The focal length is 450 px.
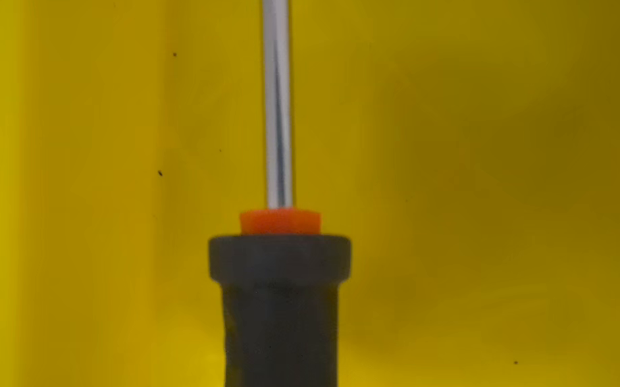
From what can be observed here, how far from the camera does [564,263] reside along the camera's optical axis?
149 millimetres

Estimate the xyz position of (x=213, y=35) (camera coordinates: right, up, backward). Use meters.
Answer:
(-0.033, 0.049, -0.163)

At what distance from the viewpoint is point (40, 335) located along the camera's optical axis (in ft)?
0.33

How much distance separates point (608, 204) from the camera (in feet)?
0.49

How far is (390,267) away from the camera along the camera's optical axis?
15.5cm

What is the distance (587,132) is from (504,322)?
0.205ft

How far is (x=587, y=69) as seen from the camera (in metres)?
0.15

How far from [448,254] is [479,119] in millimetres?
42

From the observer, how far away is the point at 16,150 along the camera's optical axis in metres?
0.10

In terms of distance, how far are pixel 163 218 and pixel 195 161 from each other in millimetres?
22

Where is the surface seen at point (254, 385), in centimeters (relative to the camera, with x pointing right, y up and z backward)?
(-0.9, -2.8, -6.8)

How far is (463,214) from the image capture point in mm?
154

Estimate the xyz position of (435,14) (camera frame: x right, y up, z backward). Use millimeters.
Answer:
(40, 53, -159)

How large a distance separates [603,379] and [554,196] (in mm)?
58

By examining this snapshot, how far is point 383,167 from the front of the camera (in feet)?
0.52

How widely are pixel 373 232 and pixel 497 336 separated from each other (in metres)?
0.05

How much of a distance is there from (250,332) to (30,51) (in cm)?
7.4

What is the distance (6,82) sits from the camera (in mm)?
95
